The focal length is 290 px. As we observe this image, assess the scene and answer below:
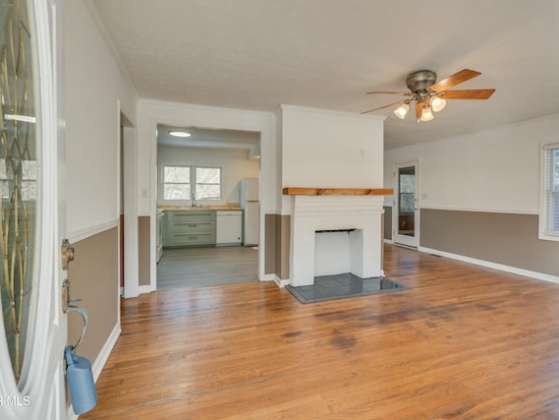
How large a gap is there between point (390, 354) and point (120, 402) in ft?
6.02

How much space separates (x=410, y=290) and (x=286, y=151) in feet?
7.94

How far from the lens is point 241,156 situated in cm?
750

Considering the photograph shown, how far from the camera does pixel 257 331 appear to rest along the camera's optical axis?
2586 mm

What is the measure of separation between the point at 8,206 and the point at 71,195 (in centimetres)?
111

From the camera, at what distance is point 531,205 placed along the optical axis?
4.21m

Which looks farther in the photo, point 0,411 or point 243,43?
point 243,43

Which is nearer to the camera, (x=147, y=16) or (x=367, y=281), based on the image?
(x=147, y=16)

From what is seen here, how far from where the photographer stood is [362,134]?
164 inches

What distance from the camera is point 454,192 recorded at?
545 centimetres

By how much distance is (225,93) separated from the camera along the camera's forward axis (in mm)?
3342

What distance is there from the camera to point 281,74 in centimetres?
280

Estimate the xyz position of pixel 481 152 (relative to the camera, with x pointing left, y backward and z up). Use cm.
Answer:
(-359, -492, 101)

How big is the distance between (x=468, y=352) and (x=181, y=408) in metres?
2.09

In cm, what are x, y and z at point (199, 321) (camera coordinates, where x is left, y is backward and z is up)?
(77, -283, -108)

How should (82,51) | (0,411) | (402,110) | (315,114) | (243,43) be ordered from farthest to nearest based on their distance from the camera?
1. (315,114)
2. (402,110)
3. (243,43)
4. (82,51)
5. (0,411)

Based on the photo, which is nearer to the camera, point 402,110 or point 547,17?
point 547,17

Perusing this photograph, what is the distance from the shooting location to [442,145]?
5.63 m

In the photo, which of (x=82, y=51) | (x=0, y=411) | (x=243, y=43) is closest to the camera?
(x=0, y=411)

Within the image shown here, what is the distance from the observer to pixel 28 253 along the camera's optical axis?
2.46ft

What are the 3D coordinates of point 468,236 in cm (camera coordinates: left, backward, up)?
(-349, -515, -49)

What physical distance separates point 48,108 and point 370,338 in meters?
2.54

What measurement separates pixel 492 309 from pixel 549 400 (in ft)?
5.04
